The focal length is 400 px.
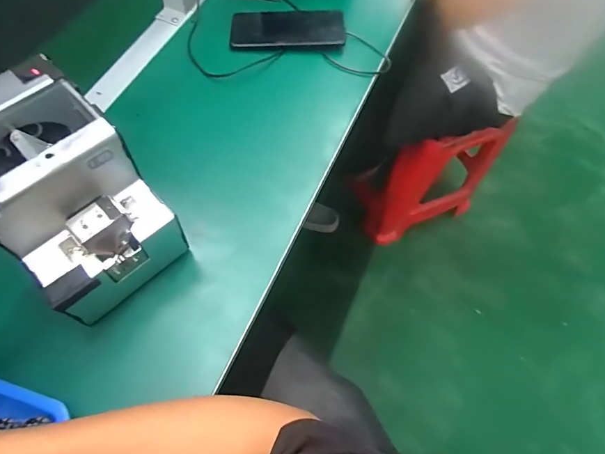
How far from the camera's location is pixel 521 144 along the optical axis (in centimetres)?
159.2

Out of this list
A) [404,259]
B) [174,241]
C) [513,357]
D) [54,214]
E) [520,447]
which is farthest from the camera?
[404,259]

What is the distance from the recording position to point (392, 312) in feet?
3.817

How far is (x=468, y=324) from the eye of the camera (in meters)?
1.190

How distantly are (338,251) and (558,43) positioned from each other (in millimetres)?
694

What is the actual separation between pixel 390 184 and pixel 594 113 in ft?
3.315

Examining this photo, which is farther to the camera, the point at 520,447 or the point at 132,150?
the point at 520,447

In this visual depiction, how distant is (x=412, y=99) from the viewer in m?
0.815

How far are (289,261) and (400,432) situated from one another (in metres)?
0.483

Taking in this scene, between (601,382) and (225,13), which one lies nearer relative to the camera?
(225,13)

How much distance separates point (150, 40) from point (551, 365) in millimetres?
1252

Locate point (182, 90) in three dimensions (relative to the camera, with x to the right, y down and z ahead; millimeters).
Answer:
(-166, -186, 535)

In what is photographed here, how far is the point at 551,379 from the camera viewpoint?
1.140m

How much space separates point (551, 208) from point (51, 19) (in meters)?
1.562

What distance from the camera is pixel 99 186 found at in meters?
0.328

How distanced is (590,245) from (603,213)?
0.153 meters

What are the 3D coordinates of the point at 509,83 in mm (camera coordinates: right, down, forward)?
(399, -279, 819)

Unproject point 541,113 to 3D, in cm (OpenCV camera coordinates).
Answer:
(90.7, -43.6, 162.9)

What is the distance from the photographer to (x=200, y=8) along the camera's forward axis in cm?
60.6

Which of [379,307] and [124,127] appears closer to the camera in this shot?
[124,127]

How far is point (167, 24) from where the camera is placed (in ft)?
1.931

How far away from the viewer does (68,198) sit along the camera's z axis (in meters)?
0.320

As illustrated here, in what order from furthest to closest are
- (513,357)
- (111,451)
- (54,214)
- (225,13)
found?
(513,357), (225,13), (54,214), (111,451)
